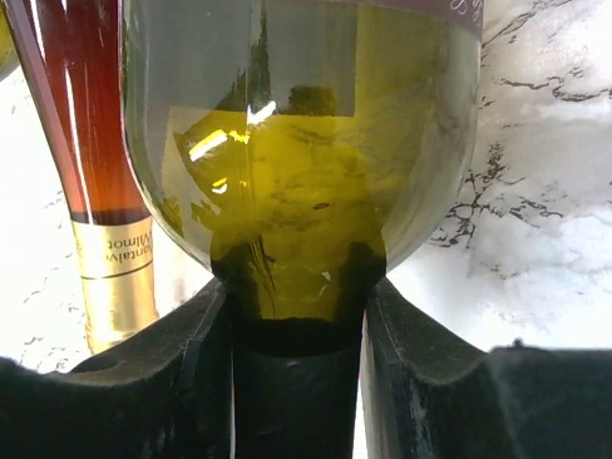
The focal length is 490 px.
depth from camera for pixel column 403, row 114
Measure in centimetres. 9.1 cm
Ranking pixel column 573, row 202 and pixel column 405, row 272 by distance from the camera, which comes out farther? Pixel column 405, row 272
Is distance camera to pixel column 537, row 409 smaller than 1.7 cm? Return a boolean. False
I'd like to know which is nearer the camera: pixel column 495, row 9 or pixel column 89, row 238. Pixel column 495, row 9
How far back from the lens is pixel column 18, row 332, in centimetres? 31.9 cm
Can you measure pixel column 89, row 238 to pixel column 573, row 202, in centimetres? 16.4 cm
